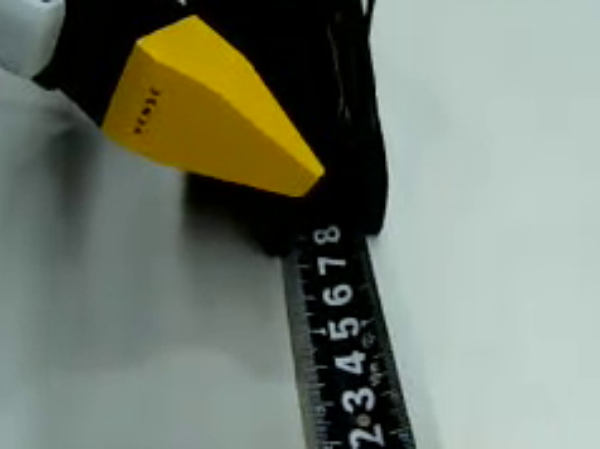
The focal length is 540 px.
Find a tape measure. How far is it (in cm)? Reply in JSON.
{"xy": [361, 440], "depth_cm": 11.2}
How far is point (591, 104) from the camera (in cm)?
19.2
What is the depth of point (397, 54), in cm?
21.2
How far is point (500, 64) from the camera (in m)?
0.206
